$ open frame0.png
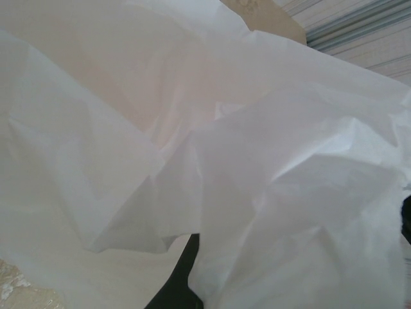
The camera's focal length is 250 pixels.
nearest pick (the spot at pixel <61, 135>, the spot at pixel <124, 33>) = The spot at pixel <61, 135>.
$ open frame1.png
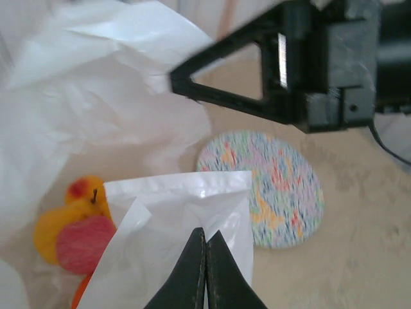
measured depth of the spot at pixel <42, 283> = 316 millimeters.
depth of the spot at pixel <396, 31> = 123 millimeters.
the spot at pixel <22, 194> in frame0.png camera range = 204 millimeters.
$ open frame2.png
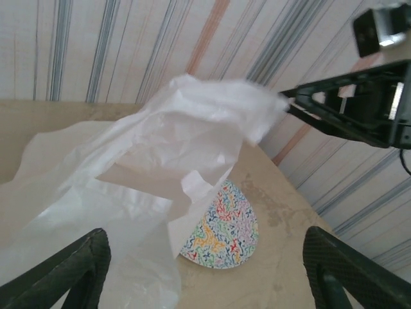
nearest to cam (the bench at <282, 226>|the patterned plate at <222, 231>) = The patterned plate.
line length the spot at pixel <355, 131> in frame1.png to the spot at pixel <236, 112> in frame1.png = 331 millimeters.
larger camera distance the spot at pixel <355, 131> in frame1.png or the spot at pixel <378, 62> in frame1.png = The spot at pixel <355, 131> in frame1.png.
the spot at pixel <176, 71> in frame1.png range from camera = 160 millimeters.
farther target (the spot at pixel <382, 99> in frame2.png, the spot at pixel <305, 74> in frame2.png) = The spot at pixel <305, 74> in frame2.png.
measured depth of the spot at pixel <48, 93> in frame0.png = 213 millimeters.
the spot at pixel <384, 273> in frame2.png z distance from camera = 61 millimeters.
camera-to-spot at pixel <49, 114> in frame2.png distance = 543 millimeters.
